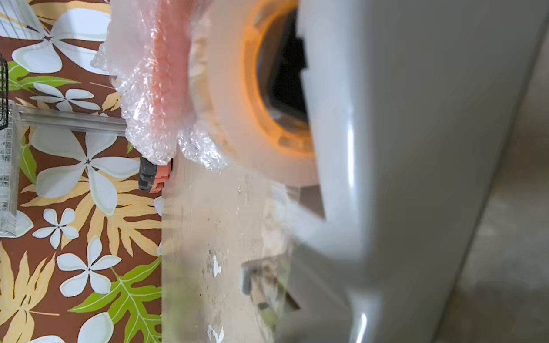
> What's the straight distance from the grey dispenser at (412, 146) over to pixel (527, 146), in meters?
Roughly 0.029m in a straight line.
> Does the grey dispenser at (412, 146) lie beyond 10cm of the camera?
No.
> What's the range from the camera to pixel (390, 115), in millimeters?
It's roughly 59mm from the lens.
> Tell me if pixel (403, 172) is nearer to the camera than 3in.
Yes.
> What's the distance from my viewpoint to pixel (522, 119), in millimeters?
The camera is 70mm from pixel (522, 119).
